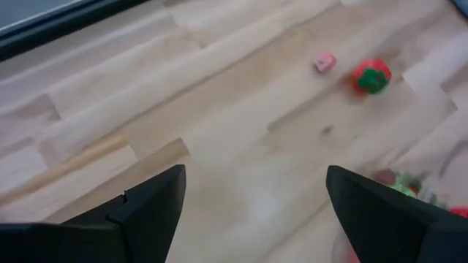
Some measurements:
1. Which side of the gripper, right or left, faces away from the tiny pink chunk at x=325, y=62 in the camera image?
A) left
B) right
A
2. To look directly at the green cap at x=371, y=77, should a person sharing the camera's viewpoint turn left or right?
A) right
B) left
A
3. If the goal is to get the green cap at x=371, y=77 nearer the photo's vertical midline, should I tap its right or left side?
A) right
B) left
A
